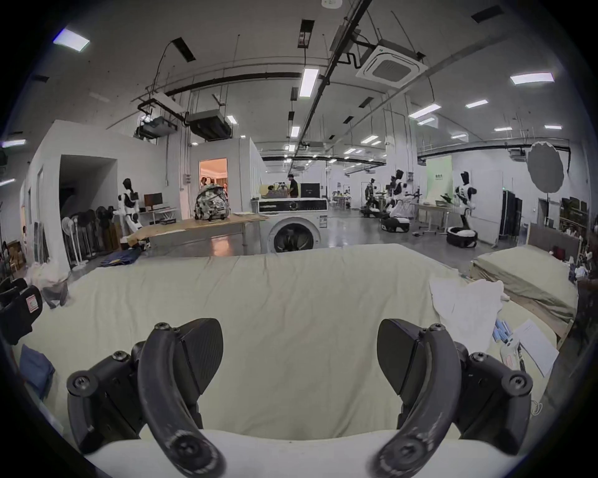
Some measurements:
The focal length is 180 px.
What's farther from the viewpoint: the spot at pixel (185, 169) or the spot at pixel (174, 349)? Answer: The spot at pixel (185, 169).
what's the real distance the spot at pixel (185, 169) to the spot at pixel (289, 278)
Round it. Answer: 6.6 m.
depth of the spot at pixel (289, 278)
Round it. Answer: 0.7 m.
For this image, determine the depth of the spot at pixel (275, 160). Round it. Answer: 7.7 m.
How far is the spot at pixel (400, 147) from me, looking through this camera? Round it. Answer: 5.3 m.
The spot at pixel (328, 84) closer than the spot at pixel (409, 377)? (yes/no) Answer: No.
